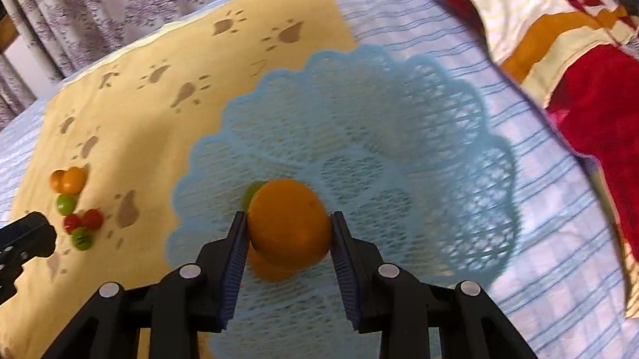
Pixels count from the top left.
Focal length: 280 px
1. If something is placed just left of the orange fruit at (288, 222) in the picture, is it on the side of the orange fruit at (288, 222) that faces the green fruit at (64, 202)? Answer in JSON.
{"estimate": "yes"}
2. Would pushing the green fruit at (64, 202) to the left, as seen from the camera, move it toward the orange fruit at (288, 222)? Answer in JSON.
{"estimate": "no"}
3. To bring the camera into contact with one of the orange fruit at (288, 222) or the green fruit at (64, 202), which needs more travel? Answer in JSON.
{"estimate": "the green fruit"}
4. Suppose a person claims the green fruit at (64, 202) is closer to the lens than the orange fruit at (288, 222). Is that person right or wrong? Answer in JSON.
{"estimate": "wrong"}
